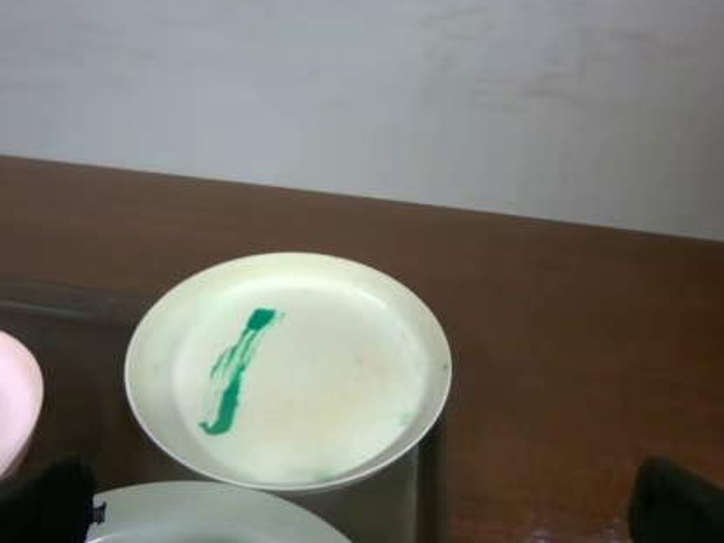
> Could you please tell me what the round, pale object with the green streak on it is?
A plate
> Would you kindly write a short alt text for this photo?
Pale round dishes and part of a pink one sit on a dark tray on a brown table by a light wall.
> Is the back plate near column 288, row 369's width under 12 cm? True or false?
False
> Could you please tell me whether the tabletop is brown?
Yes, it is brown.
